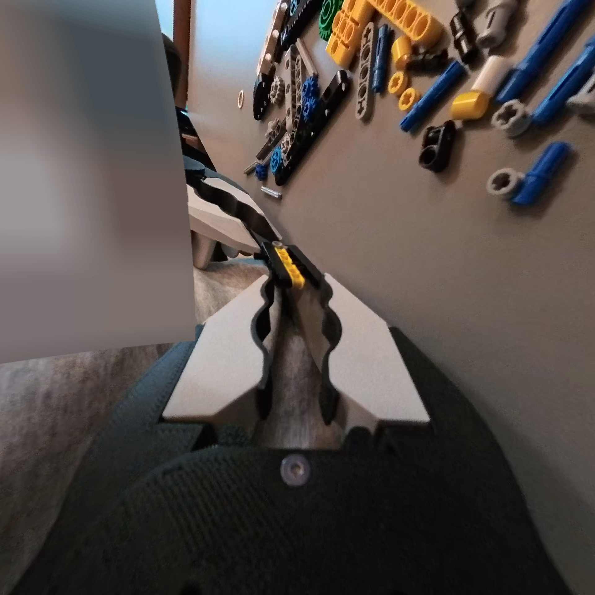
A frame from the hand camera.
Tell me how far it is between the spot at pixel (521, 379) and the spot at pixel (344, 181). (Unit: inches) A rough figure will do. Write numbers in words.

Five inches.

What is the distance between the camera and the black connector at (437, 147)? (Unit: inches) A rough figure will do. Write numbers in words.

Three inches.

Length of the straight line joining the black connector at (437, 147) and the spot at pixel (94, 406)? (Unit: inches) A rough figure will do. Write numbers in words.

Seven inches.

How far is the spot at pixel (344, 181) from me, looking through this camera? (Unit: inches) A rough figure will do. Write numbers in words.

Six inches.

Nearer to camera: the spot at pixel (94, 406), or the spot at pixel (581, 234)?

The spot at pixel (581, 234).

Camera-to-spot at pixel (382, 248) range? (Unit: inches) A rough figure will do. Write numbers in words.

Five inches.

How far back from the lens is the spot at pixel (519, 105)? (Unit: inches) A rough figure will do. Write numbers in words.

Three inches.

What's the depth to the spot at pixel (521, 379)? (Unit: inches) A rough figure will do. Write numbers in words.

Three inches.

